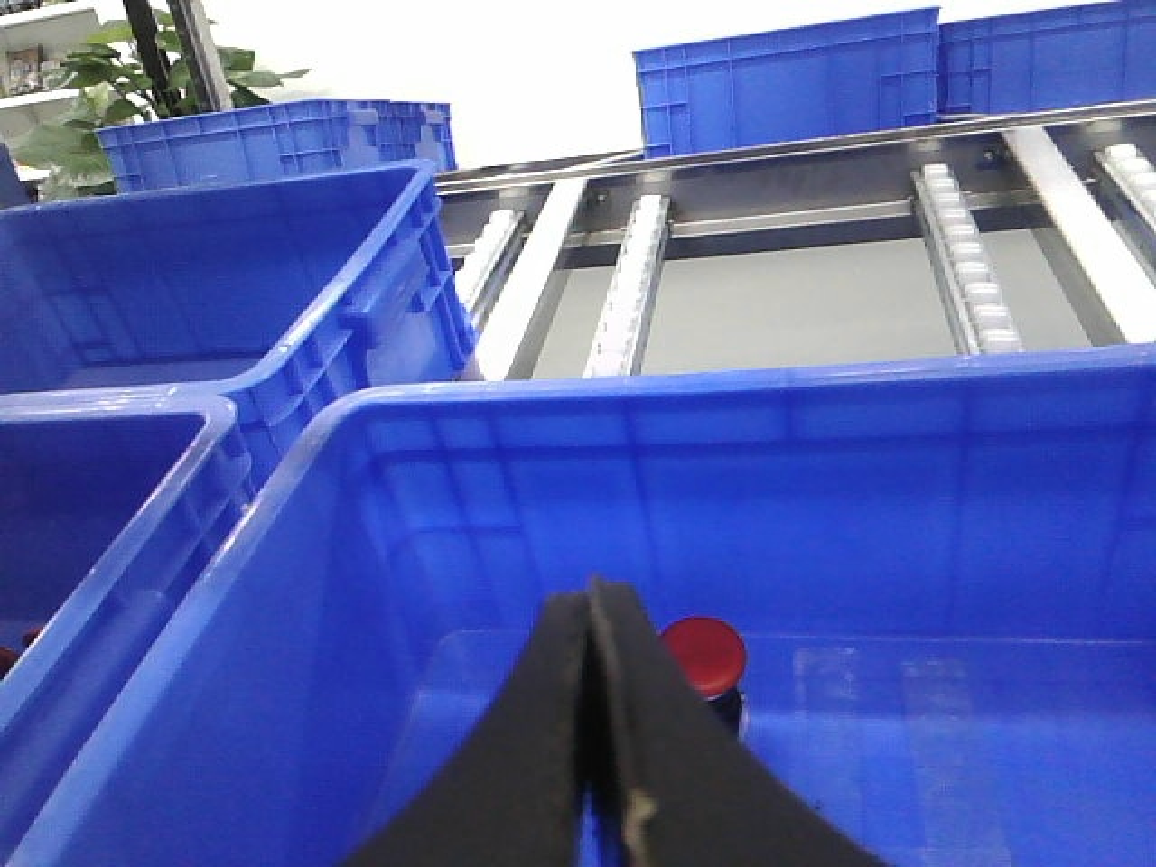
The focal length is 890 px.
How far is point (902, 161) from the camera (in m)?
0.97
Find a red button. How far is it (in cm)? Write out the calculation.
Location: (708, 649)
Endpoints: (687, 618), (732, 685)
Apparent size = sqrt((732 - 687)^2 + (685 - 618)^2) = 81 px
Physical size ≈ 3.5 cm
Depth = focal length * physical size / apparent size = 890 * 3.5 / 81 = 38.5 cm
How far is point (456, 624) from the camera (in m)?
0.50
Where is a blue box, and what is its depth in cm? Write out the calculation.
Location: (844, 76)
Endpoints: (641, 103), (935, 65)
Apparent size = sqrt((935 - 641)^2 + (103 - 65)^2) = 296 px
Physical size ≈ 41.7 cm
Depth = focal length * physical size / apparent size = 890 * 41.7 / 296 = 125.4 cm
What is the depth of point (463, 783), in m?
0.07
